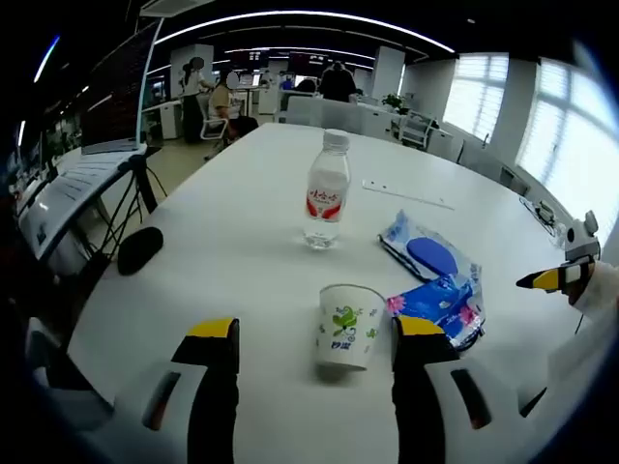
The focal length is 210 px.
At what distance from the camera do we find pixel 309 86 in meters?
1.908

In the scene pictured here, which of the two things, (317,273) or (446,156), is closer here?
(317,273)

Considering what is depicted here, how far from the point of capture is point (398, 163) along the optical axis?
0.694m

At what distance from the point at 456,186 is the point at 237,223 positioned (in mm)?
786

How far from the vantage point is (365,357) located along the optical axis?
0.511 ft

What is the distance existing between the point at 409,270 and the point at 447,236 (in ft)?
0.581

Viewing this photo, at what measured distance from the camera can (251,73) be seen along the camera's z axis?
2664 millimetres

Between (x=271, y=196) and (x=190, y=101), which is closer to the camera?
(x=271, y=196)

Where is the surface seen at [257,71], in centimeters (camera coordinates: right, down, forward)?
(-101.3, -278.6, 266.2)

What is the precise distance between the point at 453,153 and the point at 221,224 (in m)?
3.922

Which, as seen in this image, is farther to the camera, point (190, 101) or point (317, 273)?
point (190, 101)

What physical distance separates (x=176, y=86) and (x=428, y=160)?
417.8cm

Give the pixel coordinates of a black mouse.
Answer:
(139,248)

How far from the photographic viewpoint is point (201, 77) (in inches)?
84.55

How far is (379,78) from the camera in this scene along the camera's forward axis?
3988 mm

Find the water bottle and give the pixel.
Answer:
(327,189)

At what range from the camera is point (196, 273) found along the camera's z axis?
0.251 m

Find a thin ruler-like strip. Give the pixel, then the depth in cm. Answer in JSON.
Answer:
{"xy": [406, 194], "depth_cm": 50.6}

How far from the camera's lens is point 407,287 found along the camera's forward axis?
279 millimetres

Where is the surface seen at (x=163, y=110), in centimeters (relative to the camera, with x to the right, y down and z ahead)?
(-287.0, -226.6, 255.1)

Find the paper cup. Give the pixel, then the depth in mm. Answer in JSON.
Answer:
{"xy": [348, 326], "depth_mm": 169}
